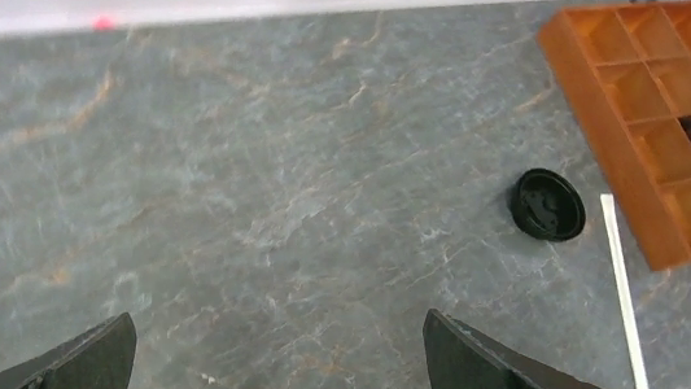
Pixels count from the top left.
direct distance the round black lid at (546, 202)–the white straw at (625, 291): 13.4 centimeters
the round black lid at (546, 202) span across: 9.0 centimeters
